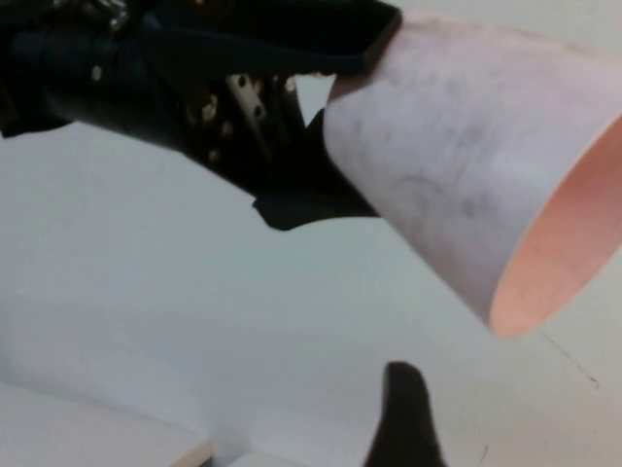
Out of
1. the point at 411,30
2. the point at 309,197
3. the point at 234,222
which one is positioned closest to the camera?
the point at 411,30

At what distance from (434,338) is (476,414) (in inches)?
3.71

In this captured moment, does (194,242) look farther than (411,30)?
Yes

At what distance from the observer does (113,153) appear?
0.82 meters

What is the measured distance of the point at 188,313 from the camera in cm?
84.7

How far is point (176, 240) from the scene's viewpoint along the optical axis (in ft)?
2.64

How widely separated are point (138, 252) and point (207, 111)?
2.164ft

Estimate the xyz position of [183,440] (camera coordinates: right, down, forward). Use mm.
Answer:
(-201, 313, 961)

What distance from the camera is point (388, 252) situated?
623 millimetres

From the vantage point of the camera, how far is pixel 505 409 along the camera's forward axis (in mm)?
612

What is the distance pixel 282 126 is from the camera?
0.27 meters

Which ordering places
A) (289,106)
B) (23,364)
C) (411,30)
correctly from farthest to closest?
(23,364), (289,106), (411,30)

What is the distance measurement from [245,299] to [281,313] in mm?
58

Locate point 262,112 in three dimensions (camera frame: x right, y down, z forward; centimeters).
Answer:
(-1.9, -6.0, 25.6)

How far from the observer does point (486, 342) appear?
0.60 metres

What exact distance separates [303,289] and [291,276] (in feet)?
0.07

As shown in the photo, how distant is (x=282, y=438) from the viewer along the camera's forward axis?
32.53 inches

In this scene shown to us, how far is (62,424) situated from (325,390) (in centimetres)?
55.3

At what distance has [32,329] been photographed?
112.1 centimetres

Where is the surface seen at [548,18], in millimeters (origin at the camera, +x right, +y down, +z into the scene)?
(198, -188, 480)

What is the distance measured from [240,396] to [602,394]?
0.48 metres

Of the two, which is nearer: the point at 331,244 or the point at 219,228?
the point at 331,244

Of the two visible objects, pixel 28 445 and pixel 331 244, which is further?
pixel 28 445
